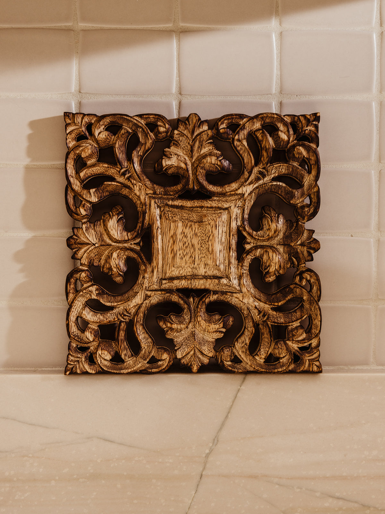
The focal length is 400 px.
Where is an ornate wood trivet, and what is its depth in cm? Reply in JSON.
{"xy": [192, 244], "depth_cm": 31.6}
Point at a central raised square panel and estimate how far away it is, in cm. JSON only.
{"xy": [194, 243], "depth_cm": 31.6}
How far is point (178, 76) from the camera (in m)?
0.325
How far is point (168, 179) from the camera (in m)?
0.326
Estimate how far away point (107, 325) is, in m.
0.329
